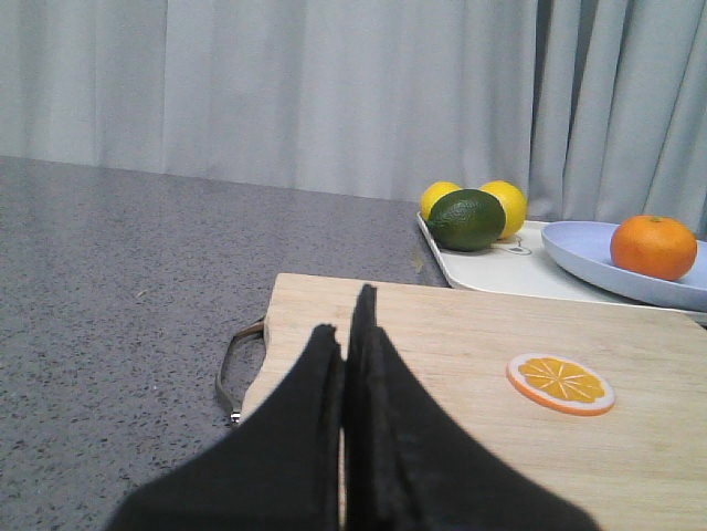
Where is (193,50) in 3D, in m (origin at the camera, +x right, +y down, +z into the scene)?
(-0.207, -0.246, 0.703)

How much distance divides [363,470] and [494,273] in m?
0.457

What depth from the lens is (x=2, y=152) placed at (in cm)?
72.5

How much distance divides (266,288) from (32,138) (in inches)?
19.54

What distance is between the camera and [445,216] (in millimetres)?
557

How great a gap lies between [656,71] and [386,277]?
543 millimetres

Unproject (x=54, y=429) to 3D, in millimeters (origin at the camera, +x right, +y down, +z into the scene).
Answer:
(-135, 85, 246)

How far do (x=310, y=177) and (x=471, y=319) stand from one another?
445 millimetres

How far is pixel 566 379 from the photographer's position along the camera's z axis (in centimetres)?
30.7

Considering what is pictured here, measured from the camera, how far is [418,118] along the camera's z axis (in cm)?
76.1

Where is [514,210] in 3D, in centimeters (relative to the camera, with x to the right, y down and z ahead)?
(18.1, -3.4, 61.4)

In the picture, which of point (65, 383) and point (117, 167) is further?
point (117, 167)

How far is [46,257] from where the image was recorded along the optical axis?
1.423ft

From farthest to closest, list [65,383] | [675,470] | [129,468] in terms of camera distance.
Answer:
[65,383], [675,470], [129,468]

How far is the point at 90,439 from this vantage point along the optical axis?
24.2 centimetres

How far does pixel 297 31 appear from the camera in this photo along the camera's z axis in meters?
0.710

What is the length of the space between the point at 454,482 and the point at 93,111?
0.771 m

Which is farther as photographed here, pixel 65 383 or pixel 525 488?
pixel 65 383

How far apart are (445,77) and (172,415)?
1.999 ft

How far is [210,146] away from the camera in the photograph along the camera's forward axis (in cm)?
74.6

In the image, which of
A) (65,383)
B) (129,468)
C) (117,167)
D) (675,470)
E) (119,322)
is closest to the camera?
(129,468)

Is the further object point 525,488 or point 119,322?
point 119,322

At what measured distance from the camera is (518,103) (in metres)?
0.752
